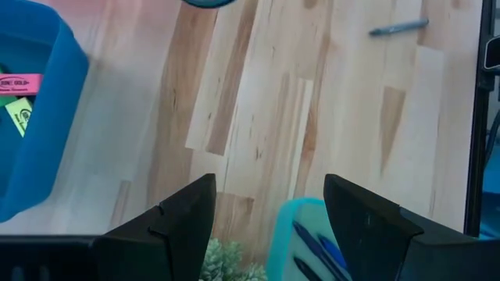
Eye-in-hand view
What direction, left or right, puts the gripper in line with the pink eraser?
left
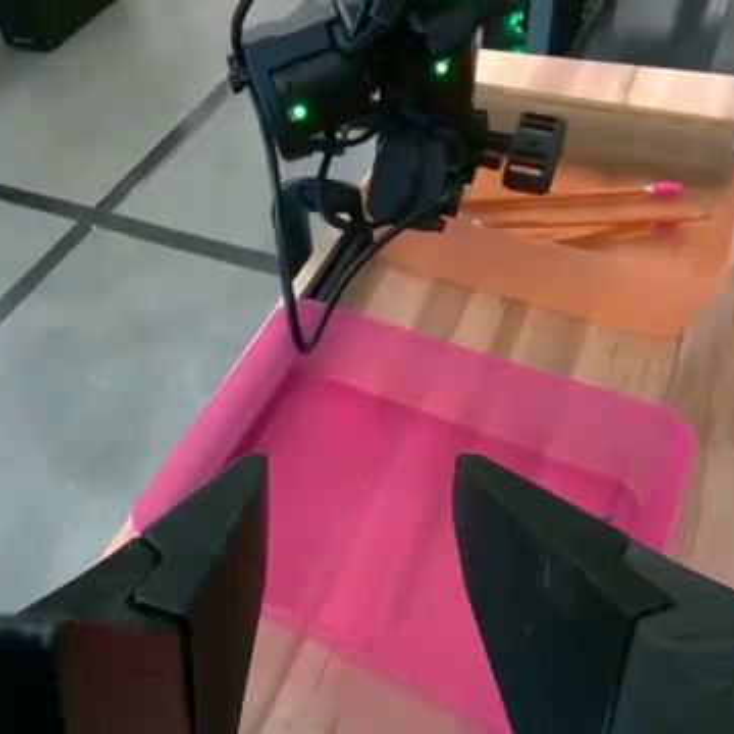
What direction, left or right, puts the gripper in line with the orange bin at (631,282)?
right
